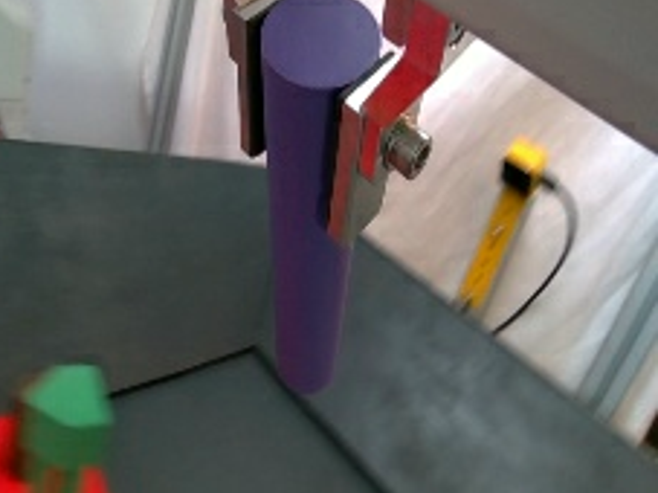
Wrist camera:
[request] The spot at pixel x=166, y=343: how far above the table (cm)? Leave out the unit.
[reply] 2.7
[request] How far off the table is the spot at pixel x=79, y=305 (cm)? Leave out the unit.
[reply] 6.2
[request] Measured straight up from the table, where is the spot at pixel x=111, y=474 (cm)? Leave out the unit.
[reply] 0.0
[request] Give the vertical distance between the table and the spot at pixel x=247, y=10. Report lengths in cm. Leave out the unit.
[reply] 33.0
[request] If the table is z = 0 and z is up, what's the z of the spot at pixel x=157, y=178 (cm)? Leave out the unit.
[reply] 14.3
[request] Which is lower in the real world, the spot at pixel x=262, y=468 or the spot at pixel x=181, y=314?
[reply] spot at pixel x=262, y=468
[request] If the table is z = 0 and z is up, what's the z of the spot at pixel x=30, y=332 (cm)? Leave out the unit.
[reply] 5.2
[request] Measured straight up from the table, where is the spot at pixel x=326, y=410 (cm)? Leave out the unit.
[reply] 1.6
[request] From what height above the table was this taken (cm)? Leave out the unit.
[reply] 33.4
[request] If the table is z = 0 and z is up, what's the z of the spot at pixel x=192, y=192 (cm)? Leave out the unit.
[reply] 13.3
